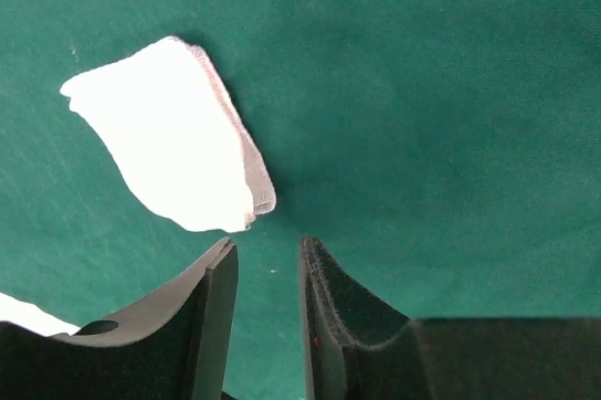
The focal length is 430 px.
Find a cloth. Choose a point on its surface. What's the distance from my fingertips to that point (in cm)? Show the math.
Where the fingertips would meet: at (266, 246), depth ~ 14.9 cm
Cloth: at (159, 108), depth ~ 14.7 cm
Ahead = object depth - fingertip depth = 14.7 - 14.9 = -0.2 cm
Right of the fingertips ~ -3.6 cm
Down from the fingertips ~ -4.7 cm
Straight-line distance = sqrt(ahead**2 + right**2 + down**2) = sqrt((-0.2)**2 + (-3.6)**2 + (-4.7)**2) = 5.9 cm
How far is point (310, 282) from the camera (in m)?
0.104
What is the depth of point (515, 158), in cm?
13.4
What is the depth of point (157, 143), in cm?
15.4
